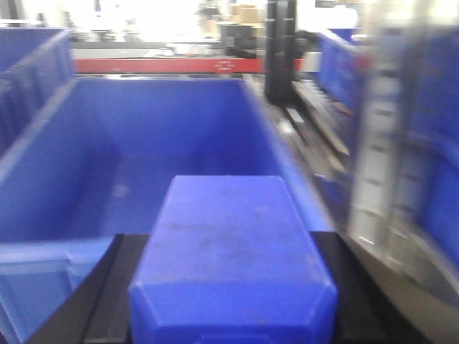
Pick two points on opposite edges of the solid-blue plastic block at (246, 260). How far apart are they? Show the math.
Actual span ≈ 3.9 cm
Opposite edges: (140, 260), (321, 260)
Apparent span = 321 - 140 = 181 px
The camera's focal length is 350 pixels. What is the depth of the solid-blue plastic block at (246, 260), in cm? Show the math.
Distance = focal length × actual span / apparent span = 350 × 3.9 / 181 = 7.5 cm
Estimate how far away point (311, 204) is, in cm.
38.5
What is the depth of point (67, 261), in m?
0.304
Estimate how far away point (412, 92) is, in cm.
46.5
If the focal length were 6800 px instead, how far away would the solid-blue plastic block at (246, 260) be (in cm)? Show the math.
Distance = focal length × actual span / apparent span = 6800 × 3.9 / 181 = 146.5 cm
